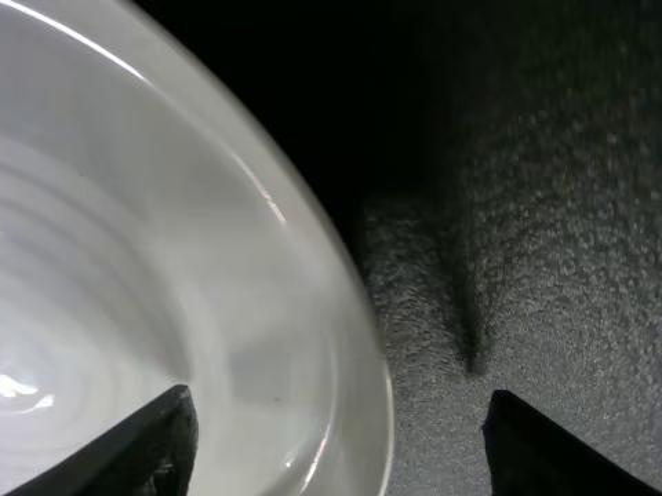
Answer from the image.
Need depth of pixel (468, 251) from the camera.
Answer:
approx. 92mm
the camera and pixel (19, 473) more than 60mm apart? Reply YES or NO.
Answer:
YES
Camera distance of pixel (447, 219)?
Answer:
approx. 89mm
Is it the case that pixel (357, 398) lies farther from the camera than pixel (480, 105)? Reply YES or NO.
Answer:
YES
